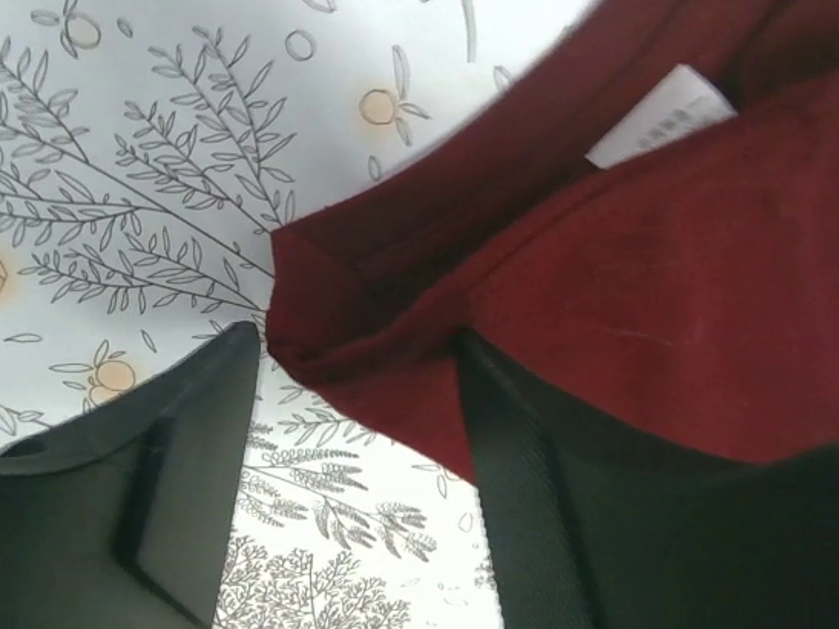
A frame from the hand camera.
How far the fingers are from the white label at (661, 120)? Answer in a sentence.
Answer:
The distance separating the white label at (661, 120) from the fingertips is 0.093 metres.
